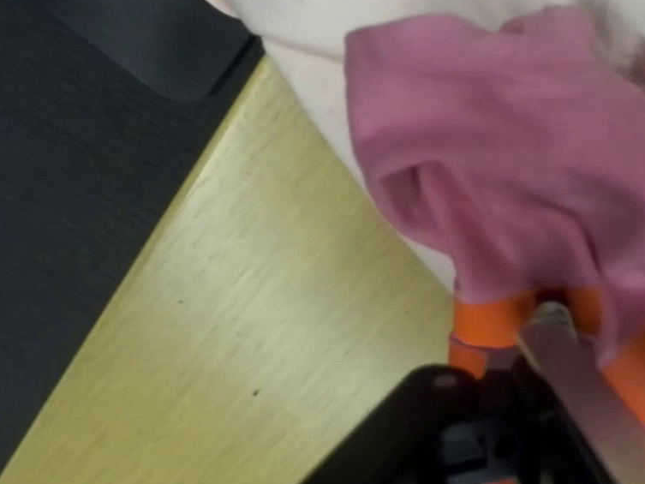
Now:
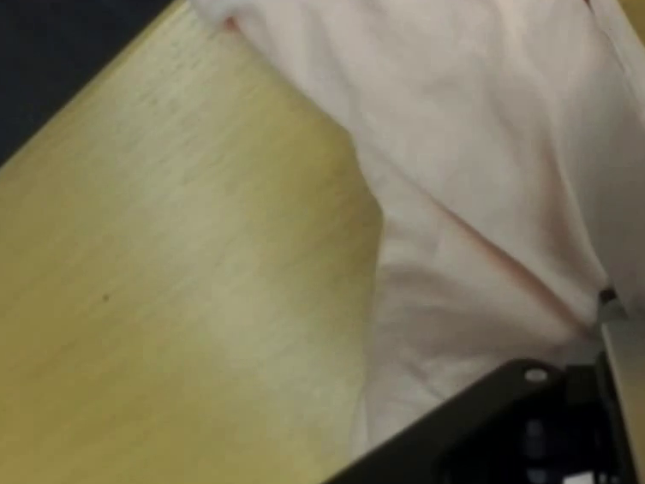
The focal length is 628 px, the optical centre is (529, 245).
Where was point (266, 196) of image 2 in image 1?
[400, 248]
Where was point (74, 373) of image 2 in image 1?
[240, 478]
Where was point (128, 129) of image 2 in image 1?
[243, 214]
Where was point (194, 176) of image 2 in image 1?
[321, 246]
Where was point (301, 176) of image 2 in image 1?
hidden
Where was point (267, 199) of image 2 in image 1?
[402, 250]
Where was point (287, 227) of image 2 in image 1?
[428, 275]
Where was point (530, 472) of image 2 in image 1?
on the gripper
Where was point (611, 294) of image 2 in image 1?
moved
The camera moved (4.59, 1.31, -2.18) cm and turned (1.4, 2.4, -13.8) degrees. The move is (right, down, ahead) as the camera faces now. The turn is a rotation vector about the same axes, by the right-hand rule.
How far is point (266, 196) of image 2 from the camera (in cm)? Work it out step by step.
In image 1: (400, 248)
Lens distortion: small
Without the rotation = (400, 248) rotated by (-1.4, -2.4, 13.8) degrees = (374, 229)
Parallax in x = 374 - 266 = 108 px
Pixels from centre = 374 - 529 = -155 px
Depth = (focal length * move right - pixels from centre * move ahead) / parallax = (628 * 4.59 - (-155) * (-2.18)) / 108 = (2882.52 - 337.9) / 108 = 2544.62 / 108 = 23.6 cm
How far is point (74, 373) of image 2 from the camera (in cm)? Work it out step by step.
In image 1: (240, 478)
Lens distortion: small
Without the rotation = (240, 478) rotated by (-1.4, -2.4, 13.8) degrees = (154, 419)
Parallax in x = 154 - 74 = 80 px
Pixels from centre = 154 - 529 = -375 px
Depth = (focal length * move right - pixels from centre * move ahead) / parallax = (628 * 4.59 - (-375) * (-2.18)) / 80 = (2882.52 - 817.5) / 80 = 2065.02 / 80 = 25.8 cm
